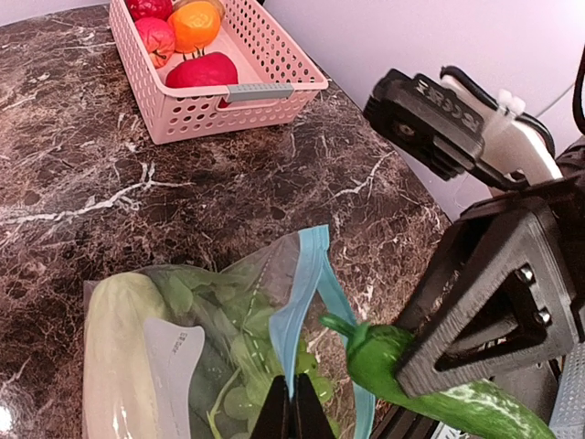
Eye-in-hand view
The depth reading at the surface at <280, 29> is 373 millimetres.
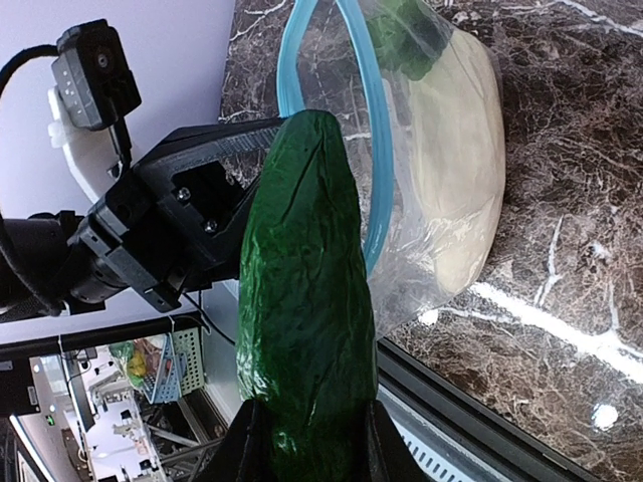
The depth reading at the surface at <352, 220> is 104 millimetres.
